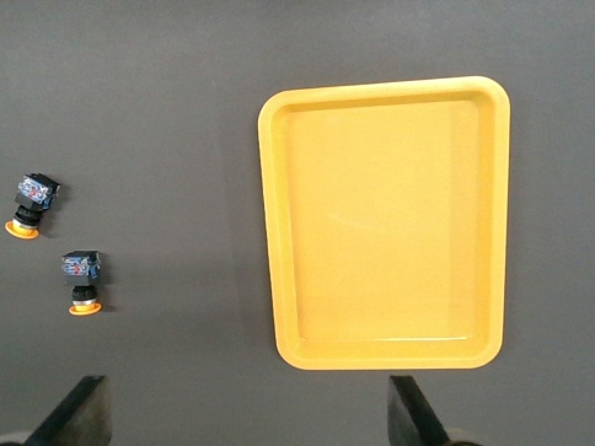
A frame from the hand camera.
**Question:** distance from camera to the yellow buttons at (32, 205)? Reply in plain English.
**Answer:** Around 57.2 cm.

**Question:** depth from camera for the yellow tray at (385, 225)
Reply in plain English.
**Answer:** Approximately 56.8 cm.

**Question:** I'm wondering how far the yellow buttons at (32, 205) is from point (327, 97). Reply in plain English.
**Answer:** Somewhere around 38.3 cm.

